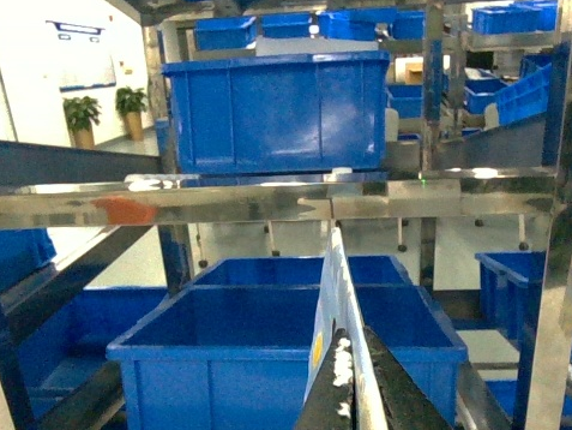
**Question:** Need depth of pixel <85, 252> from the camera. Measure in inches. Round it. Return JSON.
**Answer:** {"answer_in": 35}

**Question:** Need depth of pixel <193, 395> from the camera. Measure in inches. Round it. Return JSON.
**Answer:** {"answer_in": 25}

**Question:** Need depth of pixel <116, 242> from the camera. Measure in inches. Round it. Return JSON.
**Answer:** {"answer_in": 40}

